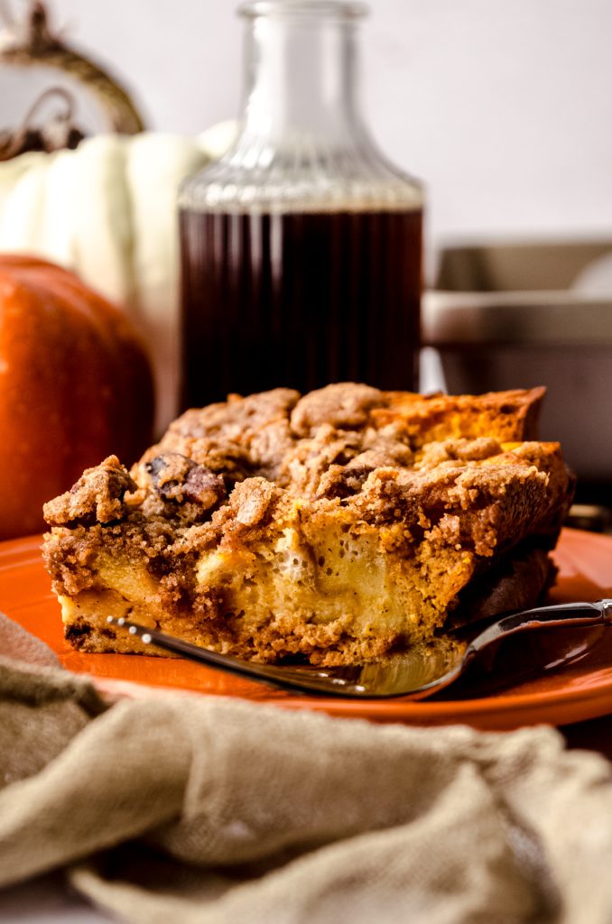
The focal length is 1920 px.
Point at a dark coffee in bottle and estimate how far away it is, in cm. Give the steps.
Position in the image: (299, 300)
Edge pixels: (184, 312), (419, 286)
Size in pixels = sqrt((419 - 184)^2 + (312 - 286)^2) = 236 px
True size: about 7.5 cm
Distance = focal length * true size / size in pixels = 1920 * 7.5 / 236 = 61.0 cm
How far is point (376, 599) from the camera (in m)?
0.46
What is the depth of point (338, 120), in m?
0.62
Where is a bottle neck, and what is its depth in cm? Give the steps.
Position in the image: (301, 82)
Edge pixels: (297, 13), (304, 149)
Size in pixels = sqrt((304 - 297)^2 + (149 - 13)^2) = 136 px
True size: about 4.4 cm
Distance = focal length * true size / size in pixels = 1920 * 4.4 / 136 = 62.1 cm
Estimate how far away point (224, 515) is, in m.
0.46
